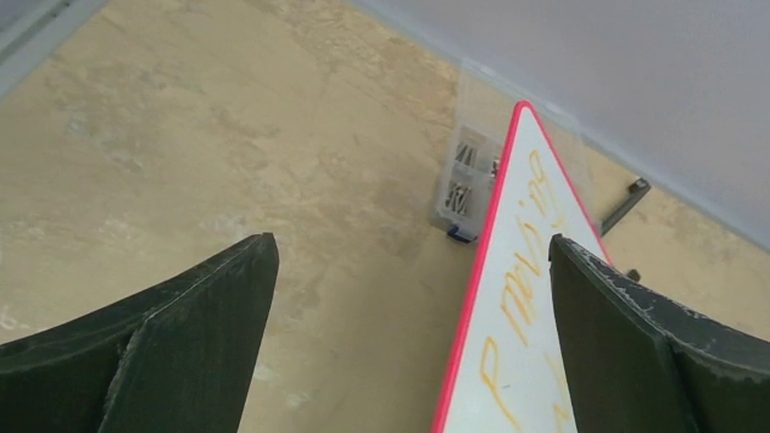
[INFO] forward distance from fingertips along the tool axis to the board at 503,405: 1 inch
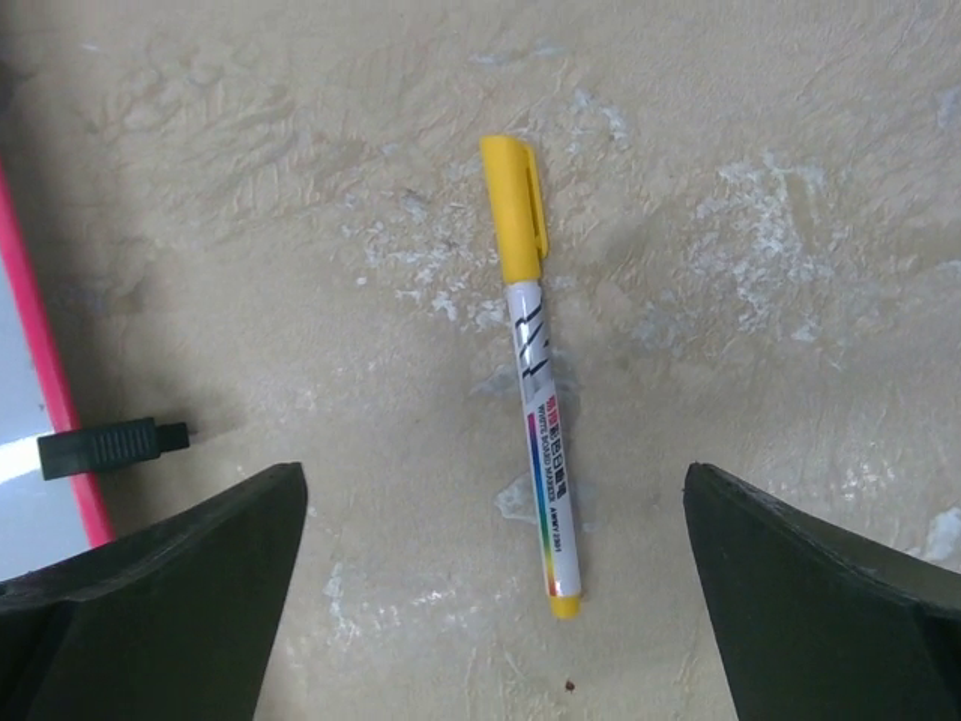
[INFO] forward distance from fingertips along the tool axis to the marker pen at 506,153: 3 inches
